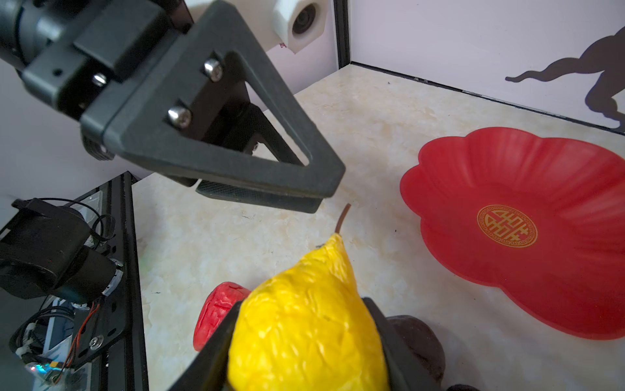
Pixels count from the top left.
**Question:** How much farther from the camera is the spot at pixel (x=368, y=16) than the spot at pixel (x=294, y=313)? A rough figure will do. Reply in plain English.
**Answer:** The spot at pixel (x=368, y=16) is farther by 56 centimetres.

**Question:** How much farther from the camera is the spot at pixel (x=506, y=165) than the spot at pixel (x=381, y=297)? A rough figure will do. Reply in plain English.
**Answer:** The spot at pixel (x=506, y=165) is farther by 5 centimetres.

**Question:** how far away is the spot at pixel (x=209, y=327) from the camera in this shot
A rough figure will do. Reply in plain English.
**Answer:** About 21 centimetres.

